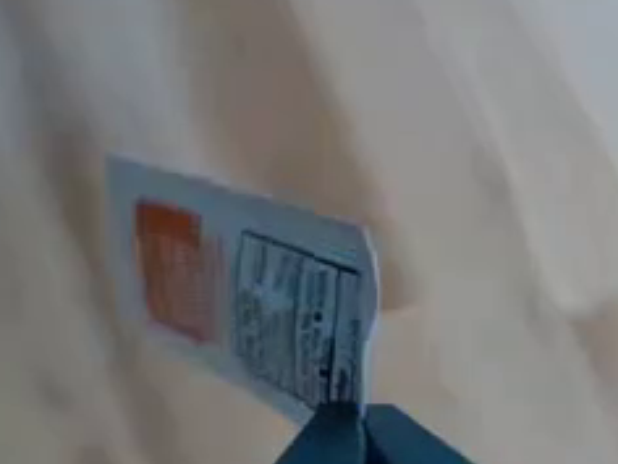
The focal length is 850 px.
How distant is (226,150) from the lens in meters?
0.23

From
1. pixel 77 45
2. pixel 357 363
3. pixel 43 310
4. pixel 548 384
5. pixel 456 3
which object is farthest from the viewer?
pixel 456 3

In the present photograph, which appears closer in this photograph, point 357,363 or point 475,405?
point 357,363

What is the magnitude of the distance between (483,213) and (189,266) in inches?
5.80

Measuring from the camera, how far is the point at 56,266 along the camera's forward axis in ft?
0.67

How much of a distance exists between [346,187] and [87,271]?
0.08 m

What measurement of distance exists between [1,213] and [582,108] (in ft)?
0.63

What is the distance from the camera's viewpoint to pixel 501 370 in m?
0.24

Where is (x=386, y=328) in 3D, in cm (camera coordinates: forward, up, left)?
(23.4, -2.7, -2.1)

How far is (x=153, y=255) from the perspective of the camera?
5.38 inches

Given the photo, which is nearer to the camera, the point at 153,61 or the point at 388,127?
the point at 153,61

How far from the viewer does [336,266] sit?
0.12 metres

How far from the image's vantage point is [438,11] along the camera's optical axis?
0.28 metres

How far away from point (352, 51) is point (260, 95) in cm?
3.6

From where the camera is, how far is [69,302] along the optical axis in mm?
203

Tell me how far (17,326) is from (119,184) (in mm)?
71

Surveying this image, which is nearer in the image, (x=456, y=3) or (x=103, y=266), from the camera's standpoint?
(x=103, y=266)

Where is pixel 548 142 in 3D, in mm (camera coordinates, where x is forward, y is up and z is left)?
(281, 28, -77)

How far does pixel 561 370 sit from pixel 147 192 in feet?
0.53

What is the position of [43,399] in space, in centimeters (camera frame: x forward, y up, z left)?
(19.3, -3.9, 6.1)

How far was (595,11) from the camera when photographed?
31.0 cm

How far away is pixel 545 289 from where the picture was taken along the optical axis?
0.26m

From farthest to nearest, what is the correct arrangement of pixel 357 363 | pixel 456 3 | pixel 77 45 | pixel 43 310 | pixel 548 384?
1. pixel 456 3
2. pixel 548 384
3. pixel 77 45
4. pixel 43 310
5. pixel 357 363
